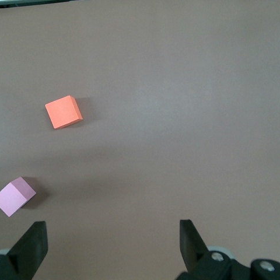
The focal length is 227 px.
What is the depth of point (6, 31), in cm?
56.0
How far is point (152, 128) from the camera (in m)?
0.585
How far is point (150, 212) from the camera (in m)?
0.604
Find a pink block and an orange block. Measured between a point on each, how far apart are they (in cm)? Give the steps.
Pink block: at (14, 196), depth ≈ 52.0 cm
Orange block: at (64, 112), depth ≈ 52.1 cm
Gap across the image ≈ 22.7 cm
Depth gap = 52.1 − 52.0 = 0.1 cm
Total distance = √(gap across the image² + depth gap²) = √(22.7² + 0.1²) = 22.7 cm
